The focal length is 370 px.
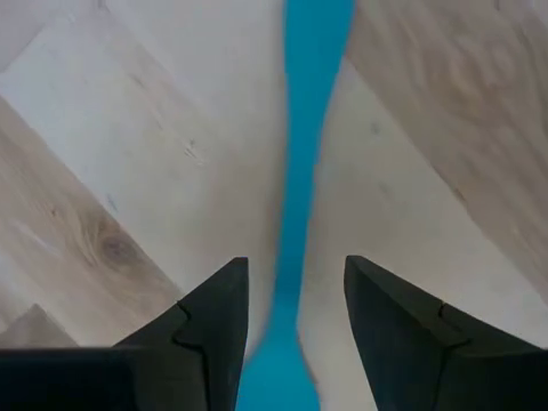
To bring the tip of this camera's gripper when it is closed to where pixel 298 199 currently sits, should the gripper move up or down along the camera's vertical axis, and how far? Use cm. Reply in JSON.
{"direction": "up", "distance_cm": 2.2}

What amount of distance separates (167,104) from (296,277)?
0.068 m

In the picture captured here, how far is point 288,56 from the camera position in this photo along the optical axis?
0.107 meters

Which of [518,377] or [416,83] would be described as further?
[416,83]

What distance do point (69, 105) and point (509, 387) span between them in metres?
0.127

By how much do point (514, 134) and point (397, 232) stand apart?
4.4 cm

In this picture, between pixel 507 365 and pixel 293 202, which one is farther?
pixel 293 202

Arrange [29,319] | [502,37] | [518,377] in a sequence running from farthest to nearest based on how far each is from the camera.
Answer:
1. [29,319]
2. [502,37]
3. [518,377]

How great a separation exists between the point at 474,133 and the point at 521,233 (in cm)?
3.5

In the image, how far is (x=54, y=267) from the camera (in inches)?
4.89

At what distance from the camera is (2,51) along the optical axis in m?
0.111

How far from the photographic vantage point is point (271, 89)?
110 mm

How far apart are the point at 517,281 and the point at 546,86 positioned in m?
0.060

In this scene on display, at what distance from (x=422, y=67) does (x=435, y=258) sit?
0.191 ft

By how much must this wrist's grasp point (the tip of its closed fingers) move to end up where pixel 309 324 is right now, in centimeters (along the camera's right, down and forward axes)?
(0.4, 2.0, 1.5)

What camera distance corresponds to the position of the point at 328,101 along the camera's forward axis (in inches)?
4.33

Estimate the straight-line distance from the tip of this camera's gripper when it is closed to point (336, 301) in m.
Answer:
0.021

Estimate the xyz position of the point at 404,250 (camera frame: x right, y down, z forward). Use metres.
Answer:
(0.042, 0.014, 0.118)

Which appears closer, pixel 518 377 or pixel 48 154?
pixel 518 377

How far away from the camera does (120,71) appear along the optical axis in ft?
0.364

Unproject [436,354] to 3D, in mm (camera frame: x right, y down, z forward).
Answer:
(27, 25, 61)

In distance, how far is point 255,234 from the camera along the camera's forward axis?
119mm

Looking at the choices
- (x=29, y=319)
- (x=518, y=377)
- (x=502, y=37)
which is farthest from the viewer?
(x=29, y=319)

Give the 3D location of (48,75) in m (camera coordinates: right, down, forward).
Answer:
(-0.069, -0.040, 0.112)

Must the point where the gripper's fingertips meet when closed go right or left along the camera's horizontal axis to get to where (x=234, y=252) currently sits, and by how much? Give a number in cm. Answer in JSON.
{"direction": "left", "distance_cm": 2.1}

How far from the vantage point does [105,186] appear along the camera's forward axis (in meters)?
0.118

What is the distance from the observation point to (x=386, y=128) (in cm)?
11.1
